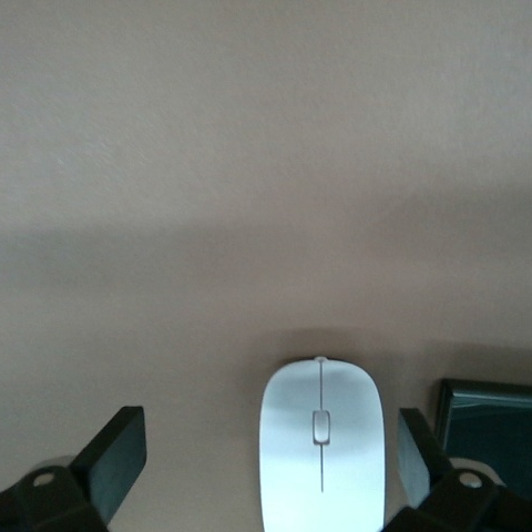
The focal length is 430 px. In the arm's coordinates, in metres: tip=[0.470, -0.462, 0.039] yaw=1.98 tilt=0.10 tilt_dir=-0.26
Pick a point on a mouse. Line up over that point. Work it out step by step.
Mouse: pixel (323, 442)
Where the gripper would land: (279, 398)
Offset right in the picture: about 0.019 m
Offset up in the picture: about -0.018 m
Picture right, in the arm's axes = (cos(yaw), sin(yaw)) = (cos(1.98), sin(1.98)) = (-0.398, 0.917)
Picture up, in the arm's axes = (-sin(yaw), cos(yaw)) = (-0.917, -0.398)
Move = offset right * picture right + offset up * picture up = 0.019 * (-0.398, 0.917) + (-0.018) * (-0.917, -0.398) = (0.009, 0.025) m
Target = tip + move = (0.470, -0.462) + (0.009, 0.025) = (0.479, -0.437) m
Length of the move = sqrt(0.009^2 + 0.025^2) = 0.027 m
Lined up before moving (within 0.02 m)? 0.027 >= 0.02, so no
